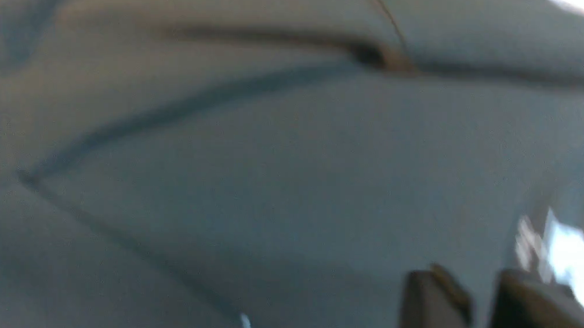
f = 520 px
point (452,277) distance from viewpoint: 28 cm
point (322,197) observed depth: 28 cm
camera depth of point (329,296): 28 cm
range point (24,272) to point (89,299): 4 cm
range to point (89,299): 28 cm
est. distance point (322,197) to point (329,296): 5 cm
